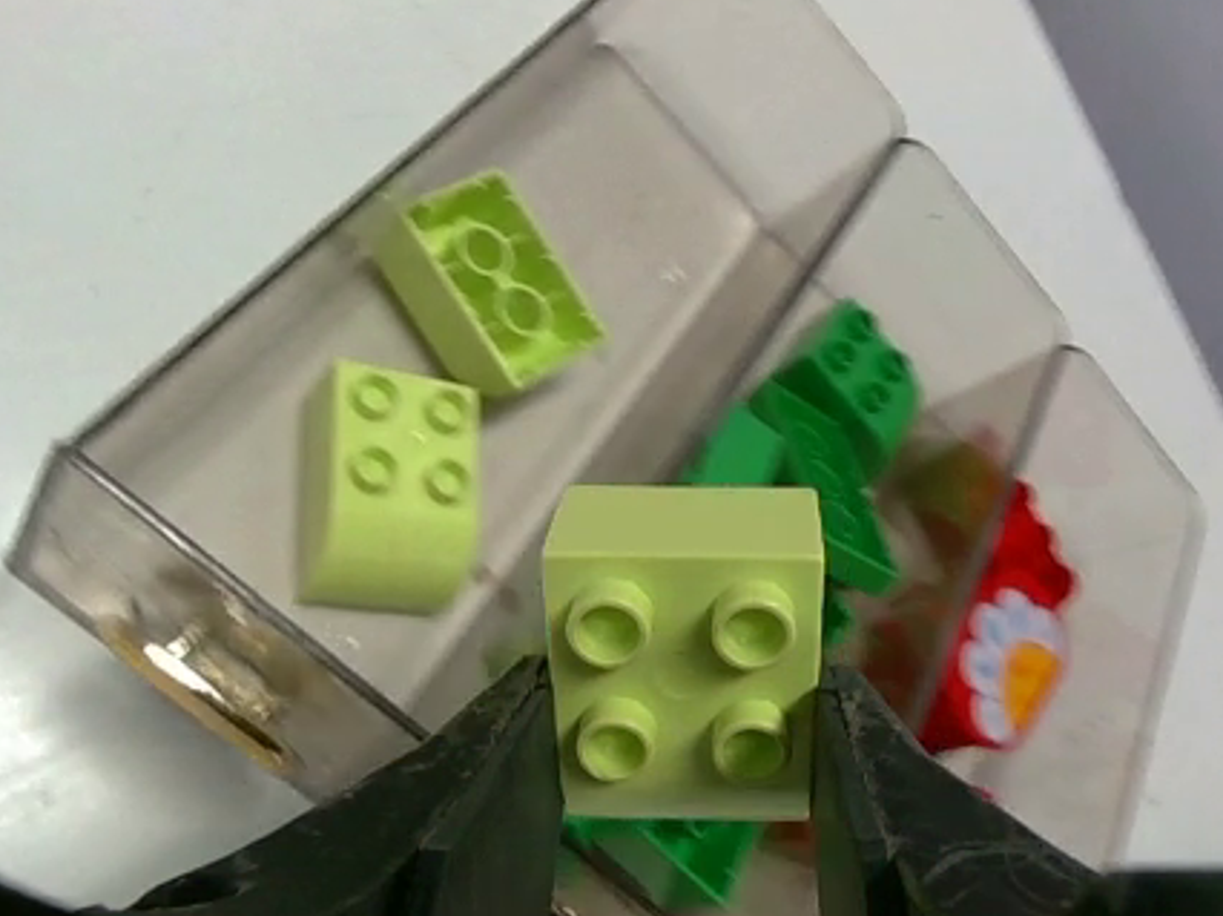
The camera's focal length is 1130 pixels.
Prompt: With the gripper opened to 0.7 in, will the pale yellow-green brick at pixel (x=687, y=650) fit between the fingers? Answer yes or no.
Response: No

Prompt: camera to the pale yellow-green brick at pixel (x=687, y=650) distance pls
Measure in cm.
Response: Approximately 13.3 cm

